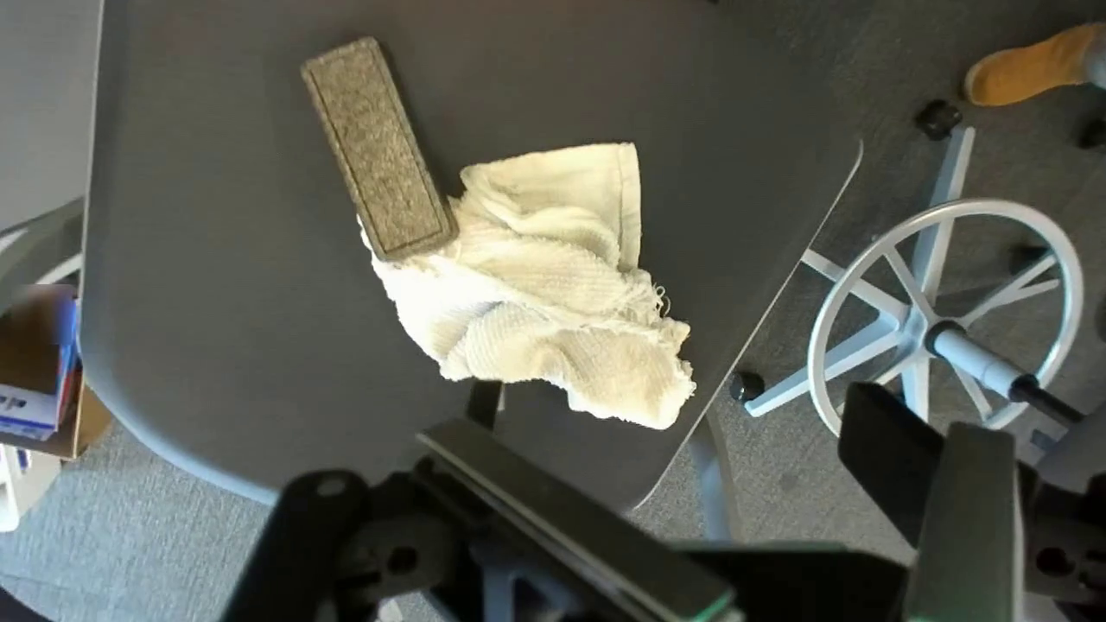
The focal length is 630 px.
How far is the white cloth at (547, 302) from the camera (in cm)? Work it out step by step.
Physical size ≈ 17.8 cm
Edges: (416, 342), (647, 273)
Size in the image = √((647 - 416)² + (342 - 273)²) = 241 px
Depth = focal length · physical size / size in the image = 630 · 17.8 / 241 = 46.5 cm
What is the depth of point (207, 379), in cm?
46.8
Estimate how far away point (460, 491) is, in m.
0.10
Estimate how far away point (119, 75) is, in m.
0.39
